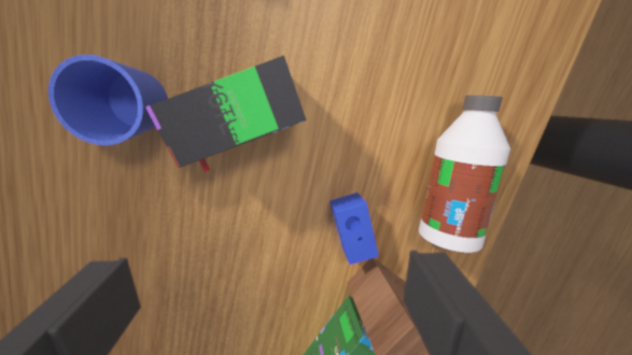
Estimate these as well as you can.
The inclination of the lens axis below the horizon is 72 degrees.
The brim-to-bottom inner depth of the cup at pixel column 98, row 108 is 60 millimetres.
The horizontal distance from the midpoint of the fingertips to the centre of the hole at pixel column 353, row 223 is 104 millimetres.
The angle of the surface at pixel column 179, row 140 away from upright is 90 degrees.
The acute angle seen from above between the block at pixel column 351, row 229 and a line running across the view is 75 degrees.
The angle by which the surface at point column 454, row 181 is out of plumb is 40 degrees.
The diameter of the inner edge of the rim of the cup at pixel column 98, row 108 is 55 millimetres.
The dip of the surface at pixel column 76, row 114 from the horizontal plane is 87 degrees.
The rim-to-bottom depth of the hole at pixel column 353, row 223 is 5 millimetres.
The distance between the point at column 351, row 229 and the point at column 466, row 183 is 115 millimetres.
